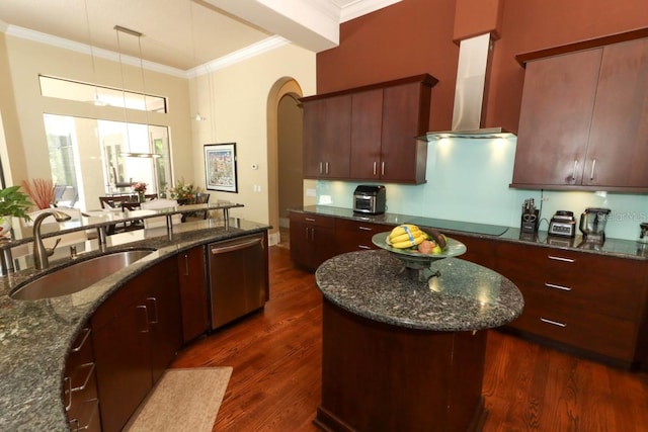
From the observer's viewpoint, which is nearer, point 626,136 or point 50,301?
point 50,301

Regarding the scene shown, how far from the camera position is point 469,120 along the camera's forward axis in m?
2.85

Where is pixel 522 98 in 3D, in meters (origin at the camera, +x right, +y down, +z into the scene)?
(1.71, -1.01, 2.56)

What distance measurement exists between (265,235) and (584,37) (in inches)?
127

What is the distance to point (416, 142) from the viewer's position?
3.20 m

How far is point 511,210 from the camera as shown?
296 centimetres

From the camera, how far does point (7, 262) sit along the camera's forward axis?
164 centimetres

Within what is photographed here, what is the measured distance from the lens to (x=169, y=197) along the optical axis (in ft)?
18.7

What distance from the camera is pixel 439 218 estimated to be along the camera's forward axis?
3.45 meters

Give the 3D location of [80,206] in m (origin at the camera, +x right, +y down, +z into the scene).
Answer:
(-4.27, -0.16, 5.23)

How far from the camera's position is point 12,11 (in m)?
3.88

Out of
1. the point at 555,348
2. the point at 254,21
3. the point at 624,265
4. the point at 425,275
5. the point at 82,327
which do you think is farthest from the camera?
the point at 254,21

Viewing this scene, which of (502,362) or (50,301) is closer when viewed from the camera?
(50,301)

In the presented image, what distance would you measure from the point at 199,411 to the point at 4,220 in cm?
155

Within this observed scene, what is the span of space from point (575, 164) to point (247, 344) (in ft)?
10.1

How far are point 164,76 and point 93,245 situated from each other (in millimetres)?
5075

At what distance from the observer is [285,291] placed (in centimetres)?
358

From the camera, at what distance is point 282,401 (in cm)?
195

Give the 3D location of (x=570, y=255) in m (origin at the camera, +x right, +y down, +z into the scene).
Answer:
(1.86, 0.30, 2.25)

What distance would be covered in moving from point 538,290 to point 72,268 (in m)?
3.37

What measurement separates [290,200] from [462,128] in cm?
478

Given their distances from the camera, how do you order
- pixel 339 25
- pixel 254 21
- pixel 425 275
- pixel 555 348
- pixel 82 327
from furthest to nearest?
pixel 339 25 → pixel 254 21 → pixel 555 348 → pixel 425 275 → pixel 82 327

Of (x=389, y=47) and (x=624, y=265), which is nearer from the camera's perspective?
(x=624, y=265)
